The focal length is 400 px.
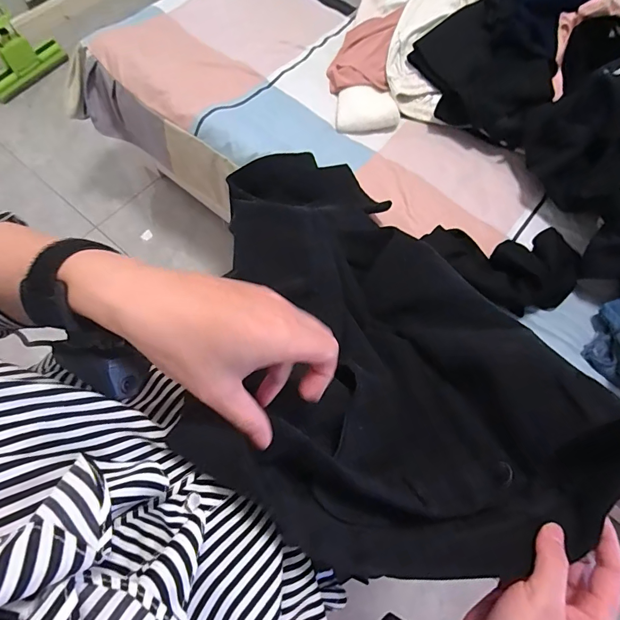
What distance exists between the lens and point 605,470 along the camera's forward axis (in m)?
0.302

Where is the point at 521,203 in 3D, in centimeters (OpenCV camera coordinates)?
(42.5, -21.5, 80.5)

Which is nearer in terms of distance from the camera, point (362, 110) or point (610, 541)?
point (610, 541)

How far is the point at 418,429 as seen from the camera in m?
0.409

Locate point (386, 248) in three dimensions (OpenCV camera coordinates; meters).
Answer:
(0.112, -0.091, 0.585)

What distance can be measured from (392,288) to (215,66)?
710 mm

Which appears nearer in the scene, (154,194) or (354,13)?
(354,13)

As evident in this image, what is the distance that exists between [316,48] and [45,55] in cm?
102.8

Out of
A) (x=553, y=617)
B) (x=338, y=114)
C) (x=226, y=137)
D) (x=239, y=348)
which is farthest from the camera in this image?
(x=338, y=114)

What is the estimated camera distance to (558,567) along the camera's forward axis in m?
0.274

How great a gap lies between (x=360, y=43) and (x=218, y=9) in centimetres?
40.1

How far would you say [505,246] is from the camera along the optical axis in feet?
2.212

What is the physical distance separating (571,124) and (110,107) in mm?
971

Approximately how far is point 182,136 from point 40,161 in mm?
780

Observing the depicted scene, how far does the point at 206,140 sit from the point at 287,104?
201mm

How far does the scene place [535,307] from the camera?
71.9 centimetres

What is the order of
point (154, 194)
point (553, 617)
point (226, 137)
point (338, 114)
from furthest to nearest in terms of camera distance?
1. point (154, 194)
2. point (338, 114)
3. point (226, 137)
4. point (553, 617)

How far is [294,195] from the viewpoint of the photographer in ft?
2.313

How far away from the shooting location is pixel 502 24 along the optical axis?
866mm

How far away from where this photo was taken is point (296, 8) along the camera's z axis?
1037mm

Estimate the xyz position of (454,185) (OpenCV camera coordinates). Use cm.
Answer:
(31.4, -26.9, 86.7)

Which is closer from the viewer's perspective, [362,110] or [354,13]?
[362,110]

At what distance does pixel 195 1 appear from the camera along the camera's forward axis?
98.5 centimetres
